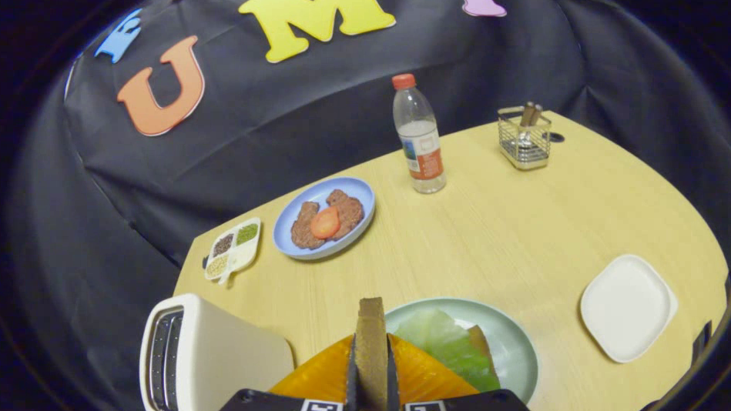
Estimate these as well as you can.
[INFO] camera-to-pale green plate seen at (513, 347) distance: 173 millimetres
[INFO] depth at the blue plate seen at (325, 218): 436 millimetres
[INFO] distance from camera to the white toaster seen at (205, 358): 123 millimetres
